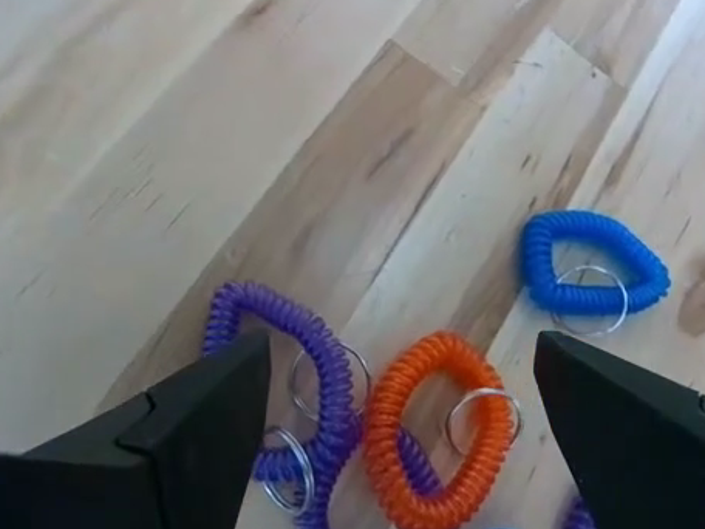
Operator: Name the object, the blue coil at (588, 228) or the orange coil at (433, 515), that is farther from the gripper's fingertips.
Robot: blue coil
Operator: The orange coil at (433, 515) stays put; if you carried the purple coil at (240, 297) there, would you move it right or left across the image?
Robot: right
Operator: Within the camera frame, is the purple coil at (240, 297) situated up or down from the orange coil at (433, 515)?
Robot: up
Operator: do the fingertips undershoot the purple coil at (240, 297) when the gripper goes 1.6 centimeters forward? Return a boolean.
Robot: True
